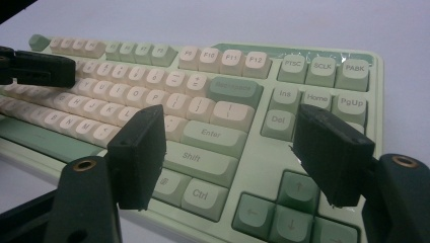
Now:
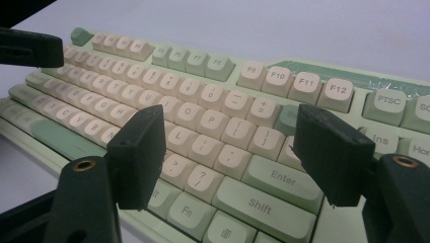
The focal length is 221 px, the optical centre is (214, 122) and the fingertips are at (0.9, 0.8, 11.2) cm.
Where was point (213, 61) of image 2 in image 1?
[157, 50]
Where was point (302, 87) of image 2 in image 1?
[228, 62]
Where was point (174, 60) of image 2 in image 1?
[124, 53]
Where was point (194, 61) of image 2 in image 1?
[141, 52]
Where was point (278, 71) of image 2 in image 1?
[209, 51]
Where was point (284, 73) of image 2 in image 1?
[214, 52]
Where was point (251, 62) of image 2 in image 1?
[187, 47]
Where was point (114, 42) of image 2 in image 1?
[70, 43]
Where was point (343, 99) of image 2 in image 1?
[259, 67]
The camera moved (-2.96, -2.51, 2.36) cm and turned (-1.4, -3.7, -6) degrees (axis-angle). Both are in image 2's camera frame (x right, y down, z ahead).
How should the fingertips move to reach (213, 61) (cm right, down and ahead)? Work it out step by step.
Match in image 1: (157, 50)
Lens distortion: small
Corrected for the turn = (157, 50) rotated by (1.4, 3.7, 6) degrees = (180, 40)
Shift in x = 180 − 213 = -33 px
Pixels from centre = 180 − 214 = -34 px
Depth = (focal length × move right − pixels from centre × move ahead) ÷ shift = (221 × (-2.96) − (-34) × 2.36) ÷ (-33) = (-654.16 − (-80.24)) ÷ (-33) = -573.92 ÷ (-33) = 17.4 cm
Right of the camera = (x − centre x) × depth ÷ focal length = (213 − 214) × 17.4 ÷ 221 = -0.1 cm
Down from the camera = (y − centre y) × depth ÷ focal length = (61 − 122) × 17.4 ÷ 221 = -4.8 cm
Offset = (right, down, depth) − fingertips = (-0.1, -4.8, 17.4) − (0.9, 0.8, 11.2) = (-1.0, -5.6, 6.2) cm
Between the fingers? no
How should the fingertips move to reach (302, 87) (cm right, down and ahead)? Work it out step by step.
Match in image 1: (228, 62)
Lens distortion: small
Corrected for the turn = (228, 62) rotated by (1.4, 3.7, 6) degrees = (249, 58)
Shift in x = 249 − 302 = -53 px
Pixels from centre = 249 − 214 = 35 px
Depth = (focal length × move right − pixels from centre × move ahead) ÷ shift = (221 × (-2.96) − 35 × 2.36) ÷ (-53) = (-654.16 − 82.6) ÷ (-53) = -736.76 ÷ (-53) = 13.9 cm
Right of the camera = (x − centre x) × depth ÷ focal length = (302 − 214) × 13.9 ÷ 221 = 5.5 cm
Down from the camera = (y − centre y) × depth ÷ focal length = (87 − 122) × 13.9 ÷ 221 = -2.2 cm
Offset = (right, down, depth) − fingertips = (5.5, -2.2, 13.9) − (0.9, 0.8, 11.2) = (4.6, -3.0, 2.7) cm
Between the fingers? no
